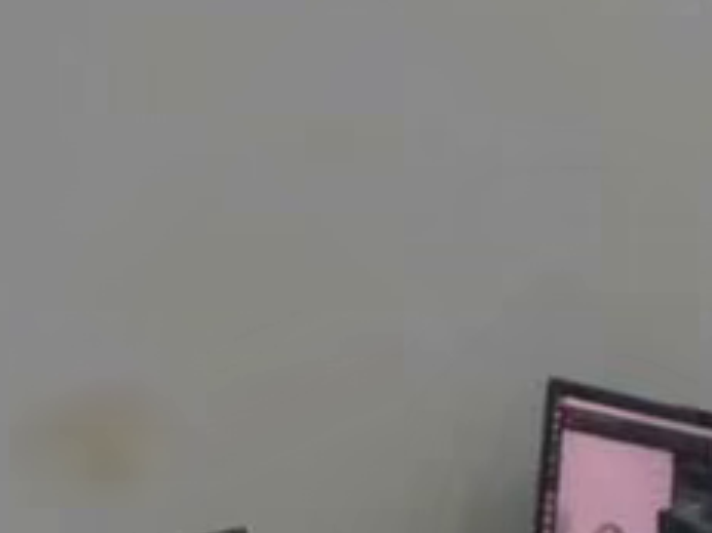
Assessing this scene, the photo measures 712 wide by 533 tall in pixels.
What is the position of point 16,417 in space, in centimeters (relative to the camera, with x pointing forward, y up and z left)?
(69.0, -10.2, 22.7)

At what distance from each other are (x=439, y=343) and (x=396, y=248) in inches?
3.30

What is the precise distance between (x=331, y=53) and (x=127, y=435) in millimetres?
333

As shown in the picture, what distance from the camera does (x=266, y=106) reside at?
78.6cm

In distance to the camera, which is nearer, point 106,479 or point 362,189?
point 106,479

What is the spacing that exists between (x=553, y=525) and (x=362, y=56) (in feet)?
1.296

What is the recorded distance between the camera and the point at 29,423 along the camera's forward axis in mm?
692

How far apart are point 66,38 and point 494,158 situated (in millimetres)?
349

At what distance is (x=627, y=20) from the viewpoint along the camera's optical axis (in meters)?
0.925

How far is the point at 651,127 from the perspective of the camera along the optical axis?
0.920m

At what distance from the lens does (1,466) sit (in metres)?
0.683

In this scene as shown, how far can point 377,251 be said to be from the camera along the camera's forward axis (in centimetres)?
80.3

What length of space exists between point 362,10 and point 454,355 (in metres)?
0.287

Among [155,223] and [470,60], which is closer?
[155,223]

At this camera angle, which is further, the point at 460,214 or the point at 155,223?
the point at 460,214

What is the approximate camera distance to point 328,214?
79.2 centimetres

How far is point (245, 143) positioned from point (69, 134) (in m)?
0.127

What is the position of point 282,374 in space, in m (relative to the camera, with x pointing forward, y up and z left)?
(0.761, -0.081, 0.054)

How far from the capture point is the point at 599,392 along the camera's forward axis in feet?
2.621

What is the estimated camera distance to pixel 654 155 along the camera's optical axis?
917 mm

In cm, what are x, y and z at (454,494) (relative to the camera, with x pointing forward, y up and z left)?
(79.9, -18.1, -7.9)
